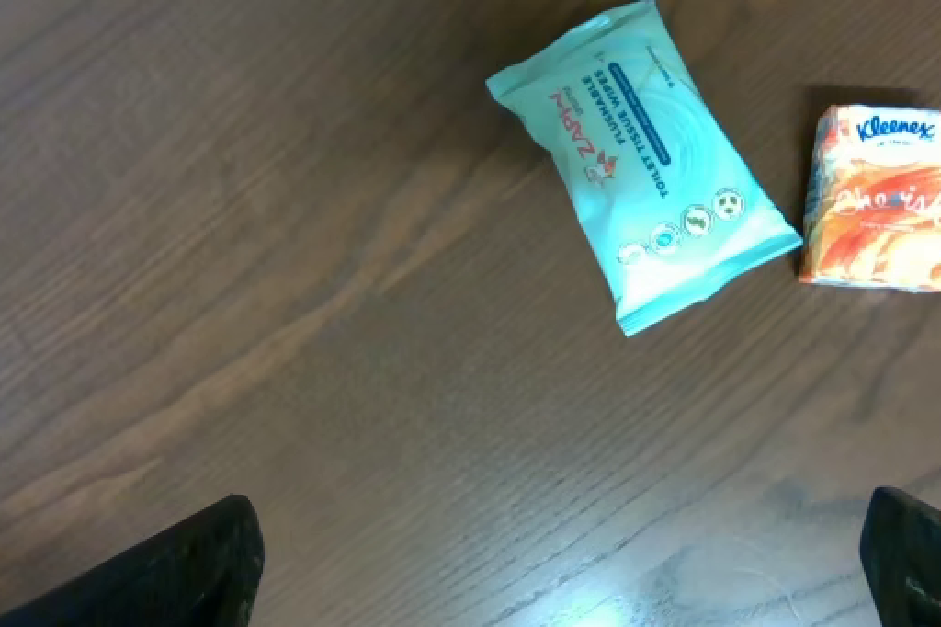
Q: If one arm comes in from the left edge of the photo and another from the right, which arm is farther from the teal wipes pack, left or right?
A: Left
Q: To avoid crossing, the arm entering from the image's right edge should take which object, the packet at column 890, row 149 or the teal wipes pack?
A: The packet
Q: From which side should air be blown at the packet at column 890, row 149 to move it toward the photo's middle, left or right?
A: Right
